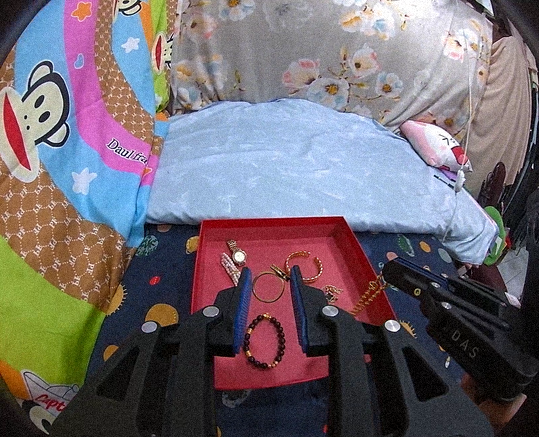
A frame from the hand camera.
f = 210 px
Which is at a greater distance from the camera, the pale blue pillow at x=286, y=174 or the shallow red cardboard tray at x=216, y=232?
pale blue pillow
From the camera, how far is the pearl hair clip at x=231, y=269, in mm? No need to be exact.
286
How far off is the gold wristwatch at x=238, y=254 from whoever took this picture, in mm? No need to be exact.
311
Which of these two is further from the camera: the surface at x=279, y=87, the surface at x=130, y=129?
surface at x=279, y=87
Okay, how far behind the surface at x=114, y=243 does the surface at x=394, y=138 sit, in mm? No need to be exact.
644
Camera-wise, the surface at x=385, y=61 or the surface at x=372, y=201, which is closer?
surface at x=372, y=201
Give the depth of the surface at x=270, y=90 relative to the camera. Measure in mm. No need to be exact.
891
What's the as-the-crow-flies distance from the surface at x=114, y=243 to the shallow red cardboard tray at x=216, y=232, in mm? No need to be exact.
171
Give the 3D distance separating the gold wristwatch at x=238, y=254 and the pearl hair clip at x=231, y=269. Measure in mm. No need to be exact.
31
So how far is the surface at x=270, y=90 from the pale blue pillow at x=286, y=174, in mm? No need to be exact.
696
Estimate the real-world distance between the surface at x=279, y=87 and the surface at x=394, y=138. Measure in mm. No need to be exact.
653
